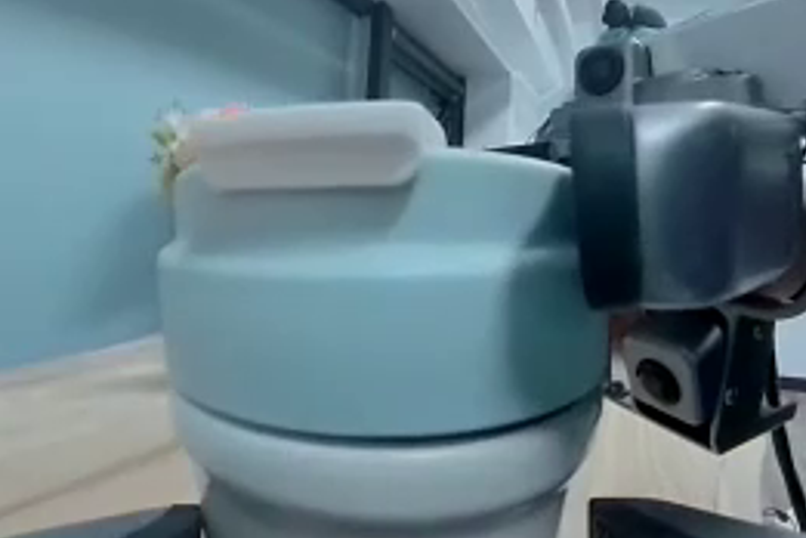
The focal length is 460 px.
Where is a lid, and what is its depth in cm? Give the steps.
Position in the image: (356, 273)
Edges: (370, 102), (391, 438)
Apparent size = √((391 − 370)² + (438 − 102)²) = 337 px
Real size ≈ 3.8 cm
Distance = focal length × real size ÷ apparent size = 460 × 3.8 ÷ 337 = 5.2 cm
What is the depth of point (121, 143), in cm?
90.1
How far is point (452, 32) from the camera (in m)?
1.83
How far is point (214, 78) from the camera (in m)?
1.10
